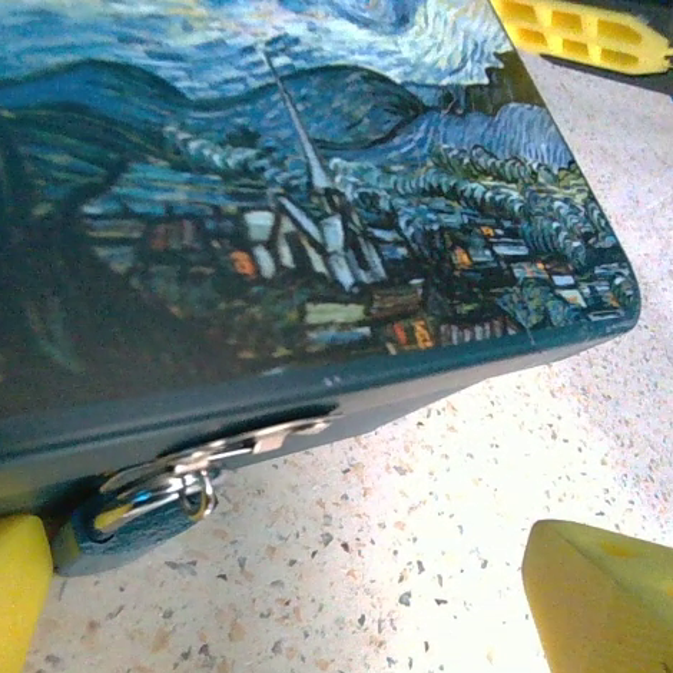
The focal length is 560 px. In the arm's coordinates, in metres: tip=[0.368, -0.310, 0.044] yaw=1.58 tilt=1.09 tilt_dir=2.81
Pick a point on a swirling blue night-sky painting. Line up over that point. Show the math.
Swirling blue night-sky painting: at (292, 215)
Spot straight below the gripper: (207, 569)
Gap right in the image: about -0.026 m, ignoring height (the point only appears right of the landing spot because of the viewpoint)
Gap up in the image: about 0.026 m
Image right, in the arm's axes = (cos(yaw), sin(yaw)) = (cos(1.58), sin(1.58)) = (-0.009, 1.000)
Image up, in the arm's axes = (-sin(yaw), cos(yaw)) = (-1.000, -0.009)
Move = gap right * image right + gap up * image up = -0.026 * (-0.009, 1.000) + 0.026 * (-1.000, -0.009) = (-0.026, -0.026) m
Target = tip + move = (0.368, -0.310) + (-0.026, -0.026) = (0.342, -0.336) m
Distance to move = sqrt((-0.026)^2 + (-0.026)^2) = 0.037 m
Already lined up (within 0.02 m)? 0.037 >= 0.02, so no
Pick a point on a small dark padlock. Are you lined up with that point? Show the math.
Small dark padlock: at (113, 530)
Spot straight below the gripper: (207, 569)
Gap right in the image: about -0.028 m
Gap up in the image: about -0.001 m
Image right, in the arm's axes = (cos(yaw), sin(yaw)) = (cos(1.58), sin(1.58)) = (-0.009, 1.000)
Image up, in the arm's axes = (-sin(yaw), cos(yaw)) = (-1.000, -0.009)
Move = gap right * image right + gap up * image up = -0.028 * (-0.009, 1.000) + (-0.001) * (-1.000, -0.009) = (0.001, -0.028) m
Target = tip + move = (0.368, -0.310) + (0.001, -0.028) = (0.369, -0.338) m
Distance to move = sqrt(0.001^2 + (-0.028)^2) = 0.028 m
Lined up (within 0.02 m)? 0.028 >= 0.02, so no
